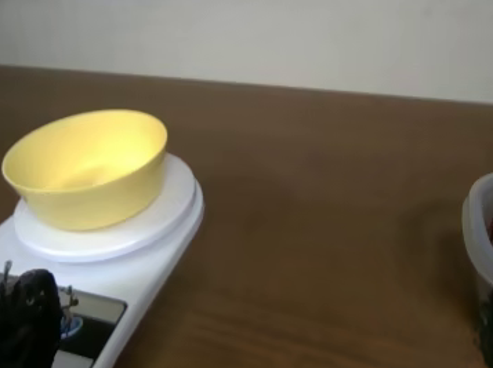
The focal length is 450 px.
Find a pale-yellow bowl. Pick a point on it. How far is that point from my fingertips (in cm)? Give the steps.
Where the fingertips would meet: pixel (275, 298), depth ≈ 9.5 cm
Pale-yellow bowl: pixel (82, 167), depth ≈ 38.9 cm
Ahead = object depth - fingertip depth = 38.9 - 9.5 = 29.4 cm
Right of the fingertips ≈ -16.9 cm
Down from the fingertips ≈ -0.6 cm
Total distance = √(ahead² + right² + down²) = √(29.4² + (-16.9)² + (-0.6)²) = 33.9 cm
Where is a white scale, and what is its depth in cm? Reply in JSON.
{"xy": [116, 261], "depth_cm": 31.8}
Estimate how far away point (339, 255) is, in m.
0.35
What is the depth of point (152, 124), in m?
0.37
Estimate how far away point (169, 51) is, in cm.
68.1
